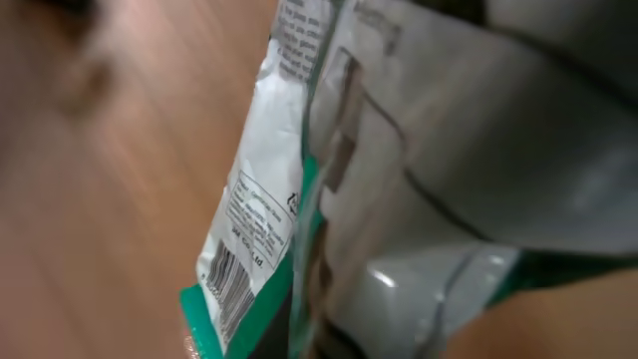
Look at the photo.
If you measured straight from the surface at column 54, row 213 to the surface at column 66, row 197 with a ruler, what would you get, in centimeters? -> 1.4
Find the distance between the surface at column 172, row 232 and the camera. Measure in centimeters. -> 28.0
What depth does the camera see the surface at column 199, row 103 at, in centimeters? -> 30.6
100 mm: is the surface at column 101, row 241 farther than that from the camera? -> Yes
